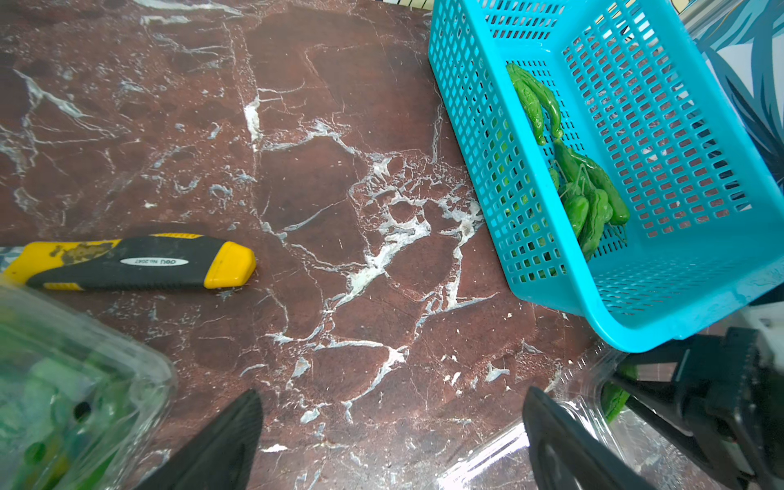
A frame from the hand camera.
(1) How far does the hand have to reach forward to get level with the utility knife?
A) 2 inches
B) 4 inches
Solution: B
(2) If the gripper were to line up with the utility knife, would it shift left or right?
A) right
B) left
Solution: B
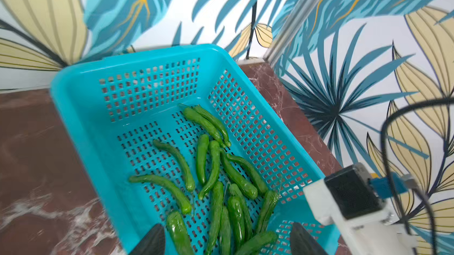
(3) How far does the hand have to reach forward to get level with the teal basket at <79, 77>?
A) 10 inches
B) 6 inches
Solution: B
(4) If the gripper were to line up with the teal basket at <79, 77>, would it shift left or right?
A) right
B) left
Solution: B
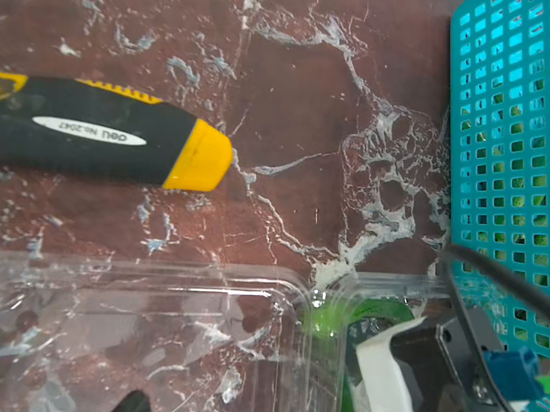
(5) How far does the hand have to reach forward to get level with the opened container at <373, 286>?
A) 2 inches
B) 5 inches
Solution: B
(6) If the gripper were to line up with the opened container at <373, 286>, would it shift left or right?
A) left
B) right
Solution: B
